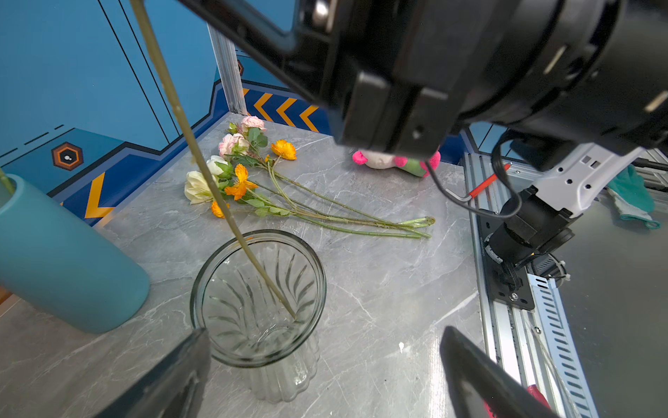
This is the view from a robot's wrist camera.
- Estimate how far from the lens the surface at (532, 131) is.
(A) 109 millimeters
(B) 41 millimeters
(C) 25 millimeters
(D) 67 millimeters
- A
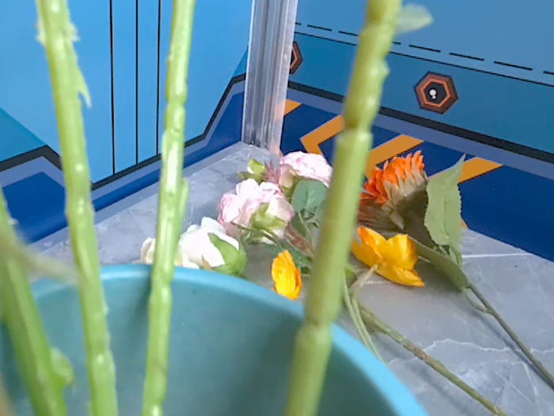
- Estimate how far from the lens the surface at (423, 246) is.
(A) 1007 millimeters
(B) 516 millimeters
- B
